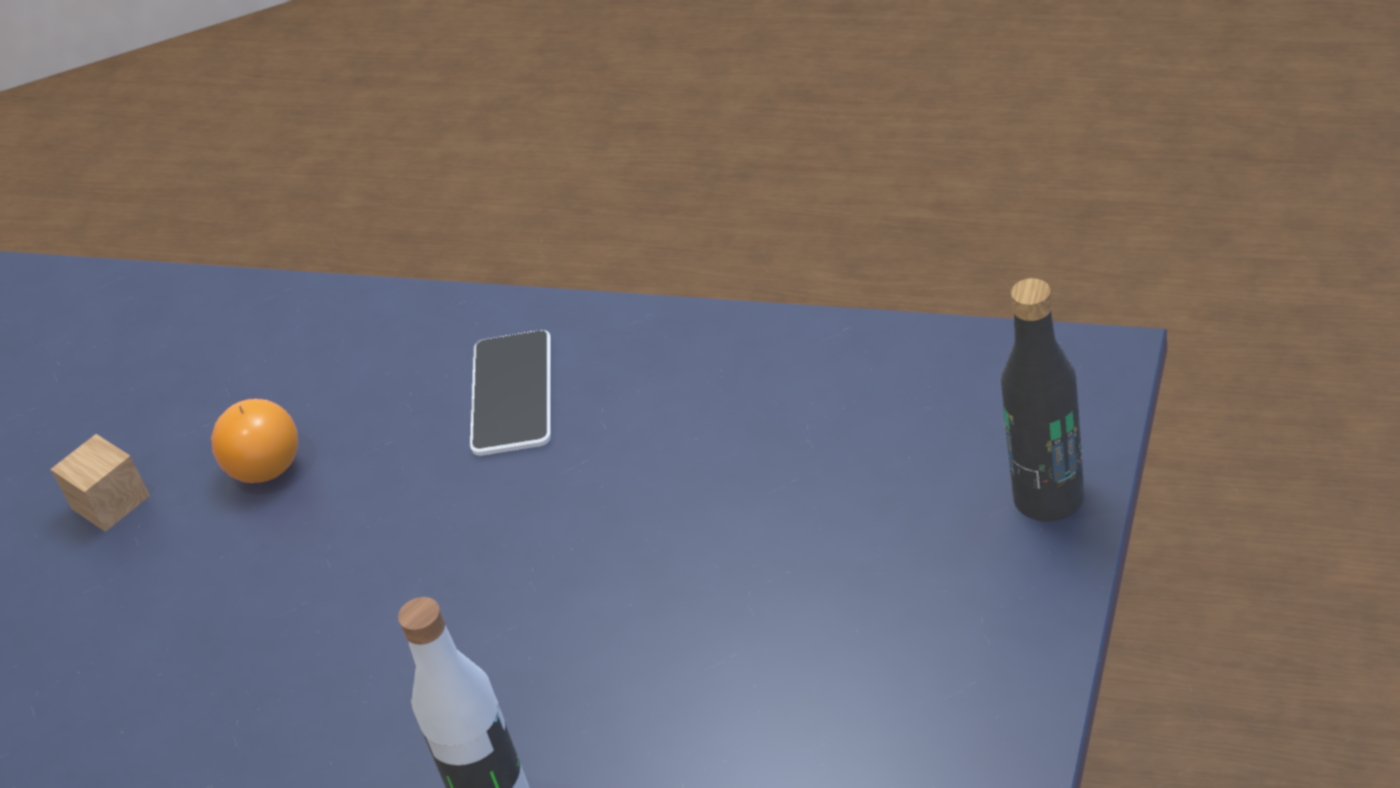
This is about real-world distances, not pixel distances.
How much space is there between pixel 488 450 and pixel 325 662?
259 millimetres

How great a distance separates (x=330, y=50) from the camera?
3816 millimetres

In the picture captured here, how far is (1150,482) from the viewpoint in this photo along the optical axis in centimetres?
276.1

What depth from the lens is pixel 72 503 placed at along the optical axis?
79.63 inches

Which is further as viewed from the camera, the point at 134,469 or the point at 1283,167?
the point at 1283,167

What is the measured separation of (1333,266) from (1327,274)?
0.018 m

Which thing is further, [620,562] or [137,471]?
[137,471]

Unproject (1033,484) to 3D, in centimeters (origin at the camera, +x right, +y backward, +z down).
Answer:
(27.5, -179.2, 7.5)

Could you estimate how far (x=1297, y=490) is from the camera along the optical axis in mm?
2710

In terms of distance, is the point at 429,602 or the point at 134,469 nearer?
the point at 429,602

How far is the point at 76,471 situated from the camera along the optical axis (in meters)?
1.992

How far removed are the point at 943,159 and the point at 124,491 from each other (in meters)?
1.641

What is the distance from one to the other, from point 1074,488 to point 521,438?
0.510m

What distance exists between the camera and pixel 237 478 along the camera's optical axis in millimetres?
1993

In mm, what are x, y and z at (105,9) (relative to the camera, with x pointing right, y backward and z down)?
(-1056, -3864, -683)

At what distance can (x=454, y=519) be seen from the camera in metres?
1.940

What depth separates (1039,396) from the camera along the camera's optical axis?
1.722 meters
